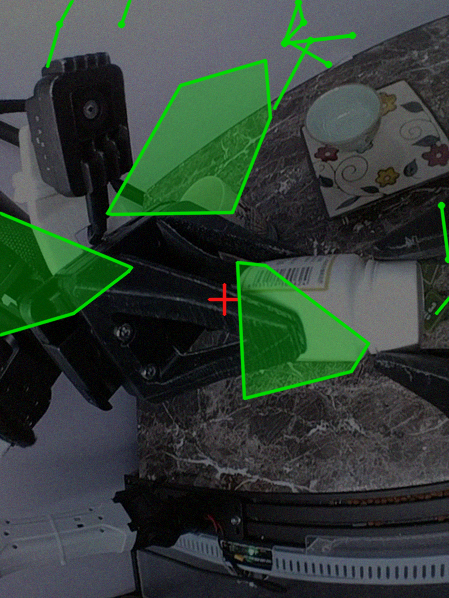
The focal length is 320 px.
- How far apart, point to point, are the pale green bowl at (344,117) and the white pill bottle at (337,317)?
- 0.451 m
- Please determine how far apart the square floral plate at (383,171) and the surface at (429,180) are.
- 0.071 m
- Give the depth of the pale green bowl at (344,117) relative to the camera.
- 0.399 m
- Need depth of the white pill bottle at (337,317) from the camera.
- 0.084 m
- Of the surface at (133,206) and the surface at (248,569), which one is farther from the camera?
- the surface at (133,206)
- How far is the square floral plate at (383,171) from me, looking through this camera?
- 0.376 m
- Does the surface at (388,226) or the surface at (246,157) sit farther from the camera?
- the surface at (246,157)
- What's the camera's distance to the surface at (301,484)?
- 0.358 m
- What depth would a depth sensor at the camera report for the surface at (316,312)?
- 0.087 m
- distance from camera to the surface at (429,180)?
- 0.324 m
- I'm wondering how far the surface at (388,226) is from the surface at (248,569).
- 0.517 m
